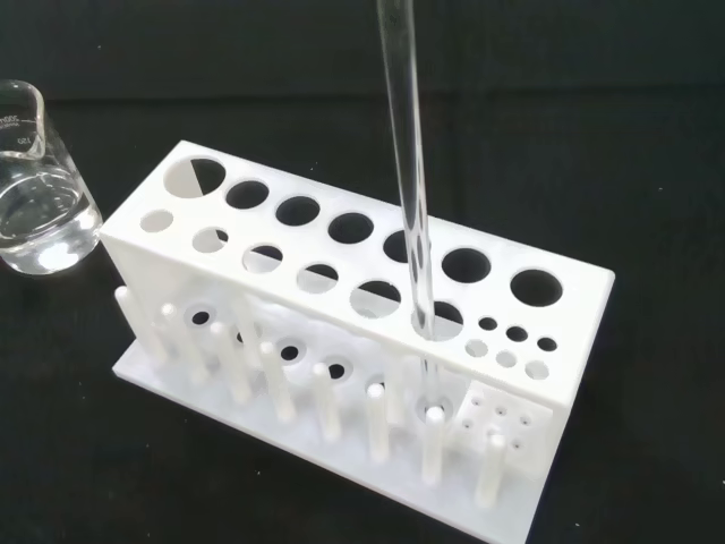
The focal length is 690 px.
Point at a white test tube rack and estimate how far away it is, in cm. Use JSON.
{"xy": [265, 274], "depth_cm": 30.6}
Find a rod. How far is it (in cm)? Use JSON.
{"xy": [397, 19], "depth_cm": 15.8}
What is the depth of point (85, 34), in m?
0.589
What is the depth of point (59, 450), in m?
0.357
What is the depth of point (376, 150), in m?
0.483
